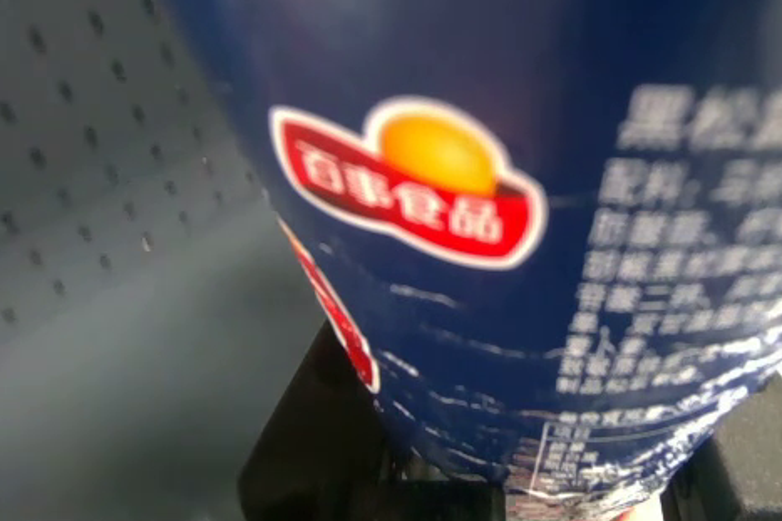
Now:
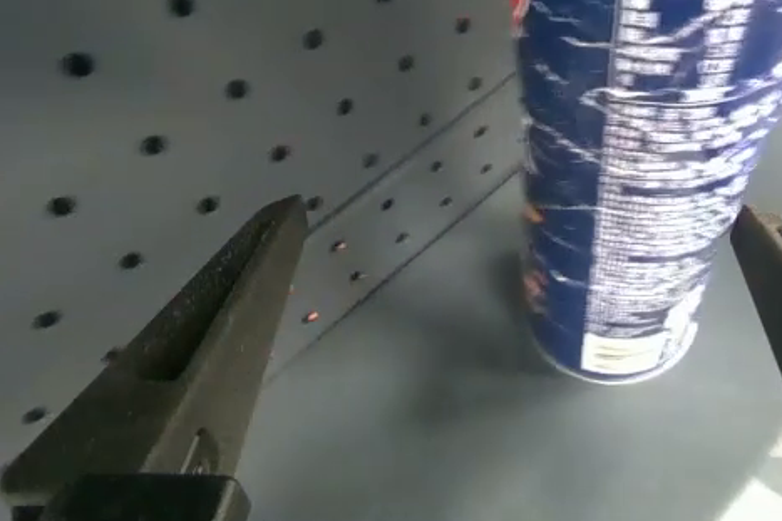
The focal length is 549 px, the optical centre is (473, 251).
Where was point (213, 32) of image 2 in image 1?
[158, 17]
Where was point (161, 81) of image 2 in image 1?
[129, 35]
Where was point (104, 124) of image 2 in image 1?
[97, 50]
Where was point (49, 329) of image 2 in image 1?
[35, 161]
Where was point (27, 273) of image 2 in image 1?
[35, 122]
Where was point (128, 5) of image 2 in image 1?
out of view
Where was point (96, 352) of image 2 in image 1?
[53, 189]
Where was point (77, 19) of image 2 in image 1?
out of view
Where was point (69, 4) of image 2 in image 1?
out of view
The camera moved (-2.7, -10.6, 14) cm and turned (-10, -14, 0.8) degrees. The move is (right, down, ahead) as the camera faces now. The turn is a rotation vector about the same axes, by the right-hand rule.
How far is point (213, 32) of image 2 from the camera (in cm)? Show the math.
Same point in image 1: (158, 17)
Lens distortion: small
Without the rotation = (158, 17) rotated by (10, 14, -0.8) degrees = (295, -70)
Disparity in y = -70 - 32 = -102 px
Pixels from centre = -70 - 251 = -321 px
Depth = (focal length * move down - pixels from centre * move ahead) / disparity = (549 * (-10.6) - (-321) * 14) / (-102) = (-5819.4 - (-4494)) / (-102) = -1325.4 / (-102) = 13.0 cm
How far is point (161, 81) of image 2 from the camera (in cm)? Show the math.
Same point in image 1: (129, 35)
Lens distortion: small
Without the rotation = (129, 35) rotated by (10, 14, -0.8) degrees = (271, -48)
Disparity in y = -48 - 81 = -129 px
Pixels from centre = -48 - 251 = -299 px
Depth = (focal length * move down - pixels from centre * move ahead) / disparity = (549 * (-10.6) - (-299) * 14) / (-129) = (-5819.4 - (-4186)) / (-129) = -1633.4 / (-129) = 12.7 cm
